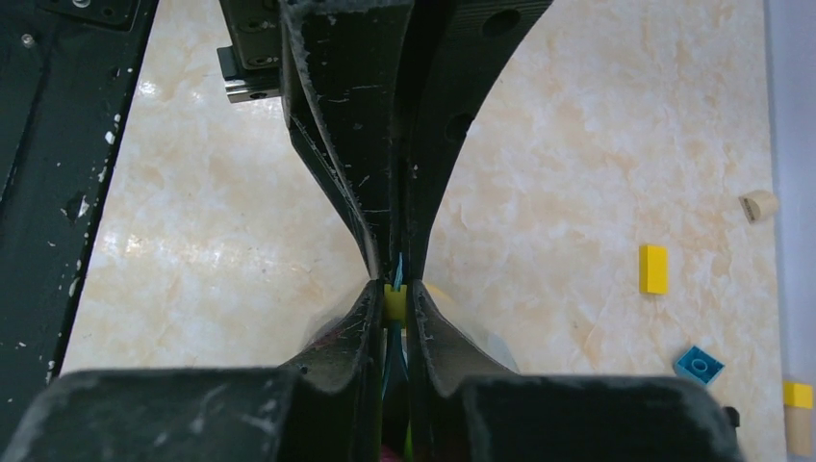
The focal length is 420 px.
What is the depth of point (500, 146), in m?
0.429
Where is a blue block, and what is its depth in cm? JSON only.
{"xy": [698, 366], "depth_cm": 42.6}
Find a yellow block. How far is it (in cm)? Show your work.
Position in the image: (652, 252)
Edges: (654, 245), (654, 294)
Apparent size = 294 − 245 = 49 px
Real size ≈ 5.0 cm
Distance = focal length × real size / apparent size = 420 × 5.0 / 49 = 42.9 cm
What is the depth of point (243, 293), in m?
0.353
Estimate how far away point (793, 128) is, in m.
0.522
